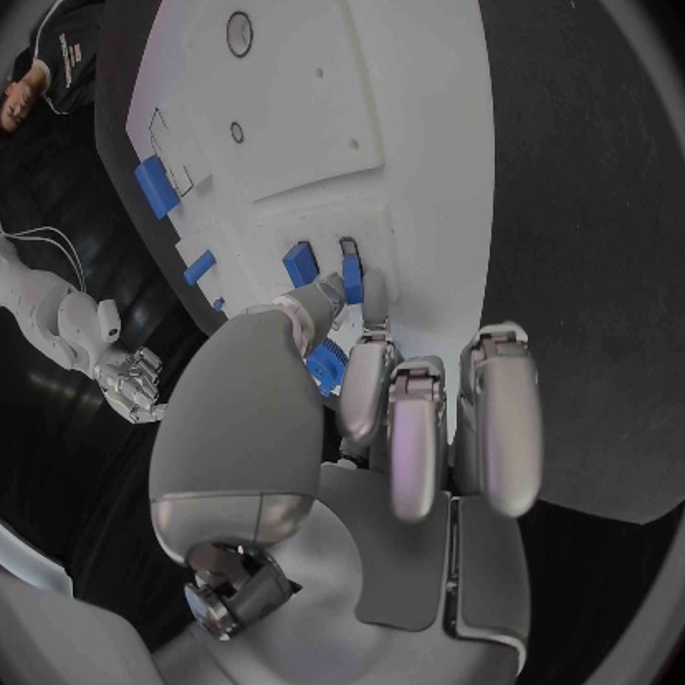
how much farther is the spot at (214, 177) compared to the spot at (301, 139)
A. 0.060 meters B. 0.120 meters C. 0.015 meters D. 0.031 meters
A. 0.060 meters
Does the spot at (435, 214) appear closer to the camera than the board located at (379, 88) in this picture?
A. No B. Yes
A. No
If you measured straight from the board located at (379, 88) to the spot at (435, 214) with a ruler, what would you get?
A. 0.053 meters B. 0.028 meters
A. 0.053 meters
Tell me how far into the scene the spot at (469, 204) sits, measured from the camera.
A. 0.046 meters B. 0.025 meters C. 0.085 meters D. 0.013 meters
C. 0.085 meters
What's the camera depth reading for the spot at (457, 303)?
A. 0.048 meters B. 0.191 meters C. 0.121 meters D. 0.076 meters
C. 0.121 meters
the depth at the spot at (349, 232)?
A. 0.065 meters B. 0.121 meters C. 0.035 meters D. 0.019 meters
B. 0.121 meters
